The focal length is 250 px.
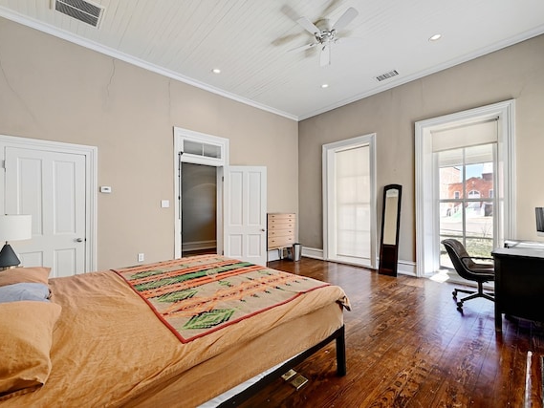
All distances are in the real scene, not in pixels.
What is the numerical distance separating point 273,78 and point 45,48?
322cm

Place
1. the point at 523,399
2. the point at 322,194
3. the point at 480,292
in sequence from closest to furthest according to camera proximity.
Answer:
the point at 523,399, the point at 480,292, the point at 322,194

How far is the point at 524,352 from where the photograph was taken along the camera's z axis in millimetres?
2176

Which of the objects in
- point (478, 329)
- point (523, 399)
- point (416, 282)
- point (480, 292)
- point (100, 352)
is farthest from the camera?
point (416, 282)

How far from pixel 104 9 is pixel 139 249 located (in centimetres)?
312

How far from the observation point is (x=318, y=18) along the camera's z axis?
309cm

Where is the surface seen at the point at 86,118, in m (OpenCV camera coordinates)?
(-2.56, -1.17, 3.48)

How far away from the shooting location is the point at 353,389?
5.75ft

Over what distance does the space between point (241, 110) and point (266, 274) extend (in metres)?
4.09

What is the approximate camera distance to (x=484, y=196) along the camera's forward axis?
405 cm

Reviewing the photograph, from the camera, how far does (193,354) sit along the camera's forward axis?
112cm

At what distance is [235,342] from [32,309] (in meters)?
0.95

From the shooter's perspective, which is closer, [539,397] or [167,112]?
[539,397]

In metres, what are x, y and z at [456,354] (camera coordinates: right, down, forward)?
(1.56, 1.27, 2.16)

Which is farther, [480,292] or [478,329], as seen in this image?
[480,292]

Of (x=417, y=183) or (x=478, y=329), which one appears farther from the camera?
(x=417, y=183)

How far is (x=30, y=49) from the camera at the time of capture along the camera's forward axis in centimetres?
309

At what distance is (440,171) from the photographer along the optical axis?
450 cm

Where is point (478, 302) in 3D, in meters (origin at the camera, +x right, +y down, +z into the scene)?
(2.64, 1.26, 3.28)

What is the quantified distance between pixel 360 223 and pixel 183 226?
4706 mm

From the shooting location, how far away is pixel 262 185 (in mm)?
5264

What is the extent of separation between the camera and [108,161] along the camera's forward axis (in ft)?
12.0

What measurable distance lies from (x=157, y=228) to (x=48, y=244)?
1349 millimetres
